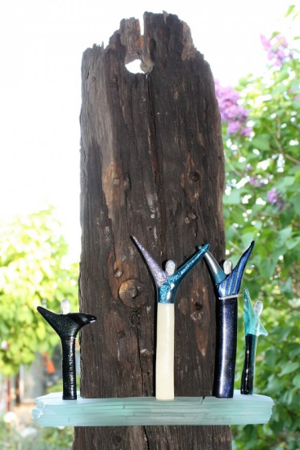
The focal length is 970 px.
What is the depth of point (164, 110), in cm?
147.7
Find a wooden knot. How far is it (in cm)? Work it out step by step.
Pixel: (132, 293)
Endpoints: (121, 285), (145, 302)
Apparent size = sqrt((145 - 121)^2 + (302 - 285)^2) = 29 px
True size: about 4.4 cm
Distance from the camera = focal length * true size / apparent size = 970 * 4.4 / 29 = 147.2 cm
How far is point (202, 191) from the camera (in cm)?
146.5
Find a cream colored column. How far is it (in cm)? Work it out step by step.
Pixel: (165, 352)
Endpoints: (164, 399), (165, 303)
Apparent size = sqrt((165 - 164)^2 + (399 - 303)^2) = 96 px
True size: about 13.8 cm
Distance from the camera = focal length * true size / apparent size = 970 * 13.8 / 96 = 139.4 cm
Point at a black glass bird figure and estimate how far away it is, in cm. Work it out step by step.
Pixel: (68, 341)
Endpoints: (64, 299), (71, 399)
Apparent size = sqrt((71 - 64)^2 + (399 - 299)^2) = 100 px
True size: about 14.8 cm
Distance from the camera = focal length * true size / apparent size = 970 * 14.8 / 100 = 143.6 cm
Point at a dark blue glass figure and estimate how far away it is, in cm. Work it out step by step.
Pixel: (226, 320)
Endpoints: (223, 397), (230, 261)
Apparent size = sqrt((230 - 223)^2 + (397 - 261)^2) = 136 px
True size: about 20.1 cm
Distance from the camera = focal length * true size / apparent size = 970 * 20.1 / 136 = 143.4 cm
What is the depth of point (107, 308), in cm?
142.6
